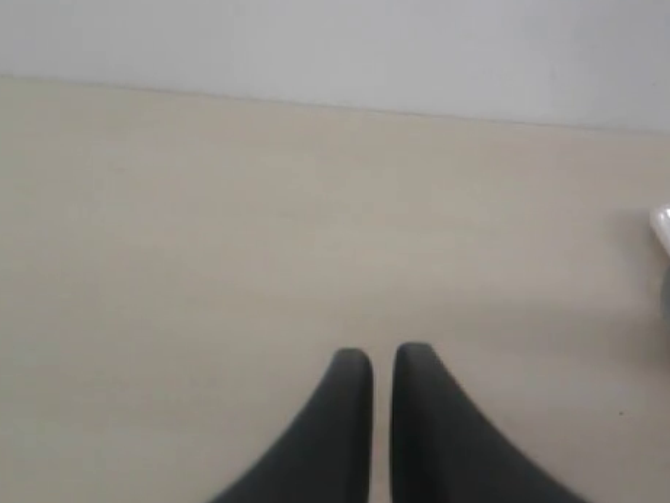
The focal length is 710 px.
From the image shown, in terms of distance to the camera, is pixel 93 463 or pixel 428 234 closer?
pixel 93 463

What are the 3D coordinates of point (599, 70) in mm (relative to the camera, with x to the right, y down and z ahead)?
(241, -165, 639)

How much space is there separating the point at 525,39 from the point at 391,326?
0.347 m

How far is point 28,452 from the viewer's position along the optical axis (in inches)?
13.33

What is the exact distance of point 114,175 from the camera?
0.560 meters

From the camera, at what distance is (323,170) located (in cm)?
57.8

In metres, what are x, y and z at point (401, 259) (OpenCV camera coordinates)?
(0.044, 0.005, 0.472)

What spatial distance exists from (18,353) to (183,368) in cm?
8.8

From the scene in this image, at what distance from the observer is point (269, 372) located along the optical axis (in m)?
0.382

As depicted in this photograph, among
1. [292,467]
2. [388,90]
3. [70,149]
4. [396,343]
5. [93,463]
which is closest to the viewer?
[292,467]

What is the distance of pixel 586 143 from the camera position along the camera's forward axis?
64.2cm

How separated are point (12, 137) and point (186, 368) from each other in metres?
0.332

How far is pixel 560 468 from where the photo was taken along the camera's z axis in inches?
12.99

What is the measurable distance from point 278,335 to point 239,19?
1.189 ft

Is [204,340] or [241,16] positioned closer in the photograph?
[204,340]

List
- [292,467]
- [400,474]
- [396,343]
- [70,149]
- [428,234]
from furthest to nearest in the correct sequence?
1. [70,149]
2. [428,234]
3. [396,343]
4. [400,474]
5. [292,467]

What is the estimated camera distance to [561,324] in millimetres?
418

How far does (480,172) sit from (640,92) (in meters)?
0.192

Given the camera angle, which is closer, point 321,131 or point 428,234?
point 428,234

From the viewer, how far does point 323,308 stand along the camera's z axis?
42.7 cm

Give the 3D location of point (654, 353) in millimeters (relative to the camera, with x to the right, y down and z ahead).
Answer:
(181, 58, 398)

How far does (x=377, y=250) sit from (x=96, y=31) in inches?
14.89

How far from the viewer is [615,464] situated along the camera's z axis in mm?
332
